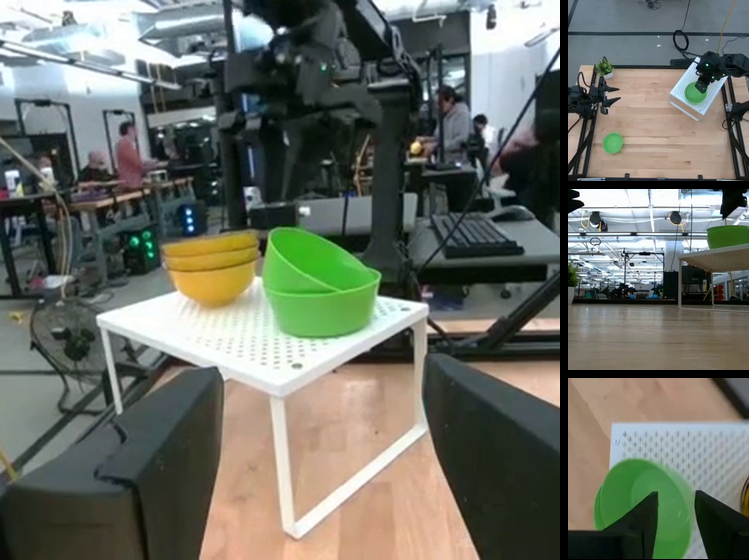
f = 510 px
**Question:** Q: how far are the fingertips from the white perforated rack at <268, 336>?
A: 39 cm
B: 69 cm
C: 22 cm
**Answer:** A

